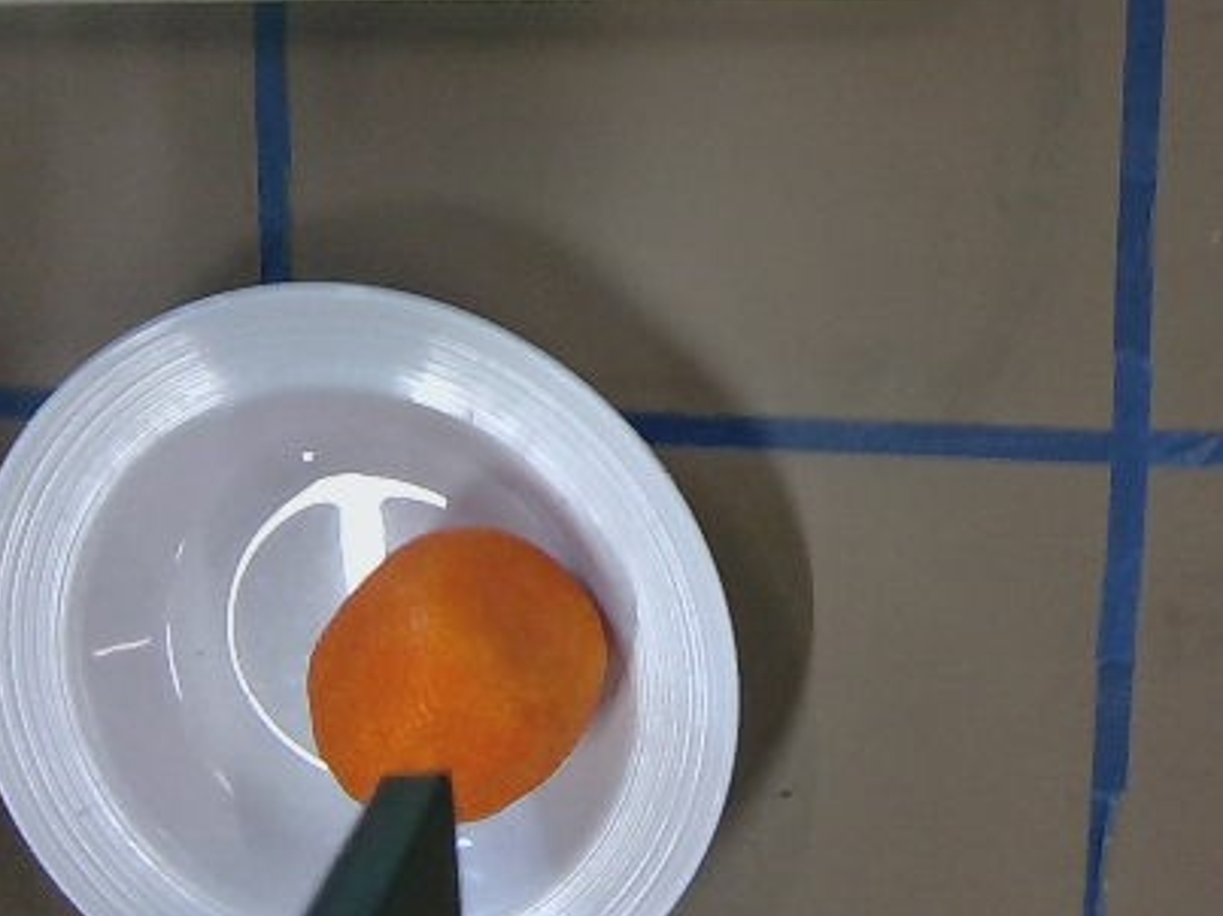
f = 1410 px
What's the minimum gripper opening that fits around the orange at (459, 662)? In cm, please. 7.8 cm
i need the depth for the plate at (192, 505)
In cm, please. 40.8 cm
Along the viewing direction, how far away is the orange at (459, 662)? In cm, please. 36.1 cm
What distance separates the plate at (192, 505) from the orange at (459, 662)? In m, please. 0.105 m
